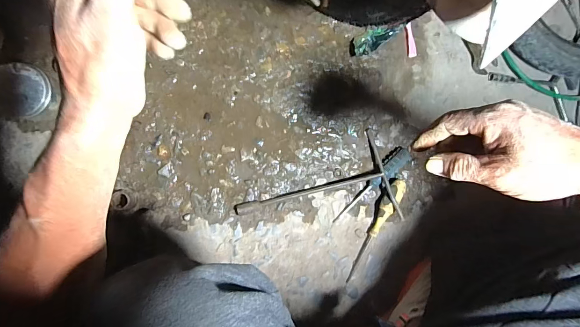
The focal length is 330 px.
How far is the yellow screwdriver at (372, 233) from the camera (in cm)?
62.9
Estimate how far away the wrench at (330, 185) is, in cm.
60.8
